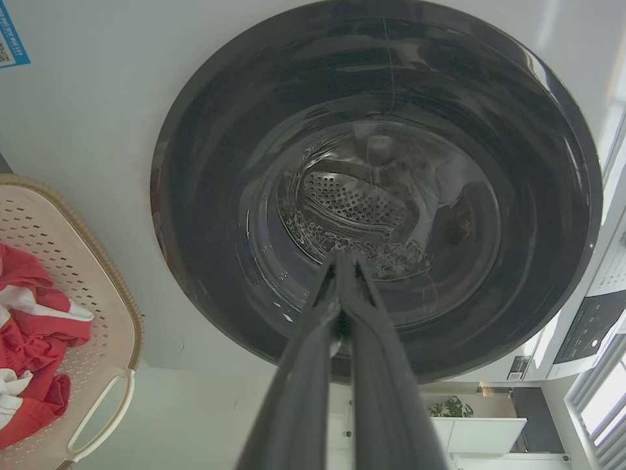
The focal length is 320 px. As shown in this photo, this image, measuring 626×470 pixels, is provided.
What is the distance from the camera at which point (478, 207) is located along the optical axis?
0.327m

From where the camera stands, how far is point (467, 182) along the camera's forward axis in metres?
0.322

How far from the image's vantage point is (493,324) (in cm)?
37.6

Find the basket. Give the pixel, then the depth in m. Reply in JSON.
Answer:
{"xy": [111, 313], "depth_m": 0.430}

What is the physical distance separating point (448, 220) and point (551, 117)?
0.143 m

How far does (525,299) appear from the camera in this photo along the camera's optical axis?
340 millimetres

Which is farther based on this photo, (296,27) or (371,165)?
(371,165)

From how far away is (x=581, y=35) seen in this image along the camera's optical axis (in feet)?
0.784

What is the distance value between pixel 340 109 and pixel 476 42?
0.401 ft

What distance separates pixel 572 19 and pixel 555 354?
0.485 m

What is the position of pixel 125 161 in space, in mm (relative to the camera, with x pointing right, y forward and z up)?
(-207, 367, 81)

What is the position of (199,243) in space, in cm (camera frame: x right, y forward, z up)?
(-13.0, 37.6, -1.0)

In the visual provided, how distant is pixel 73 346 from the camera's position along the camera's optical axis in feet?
1.444

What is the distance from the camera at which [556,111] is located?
24.7 centimetres

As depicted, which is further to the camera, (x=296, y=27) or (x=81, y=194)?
(x=81, y=194)

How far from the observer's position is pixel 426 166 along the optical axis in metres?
0.331

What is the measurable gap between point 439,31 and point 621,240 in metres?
0.343
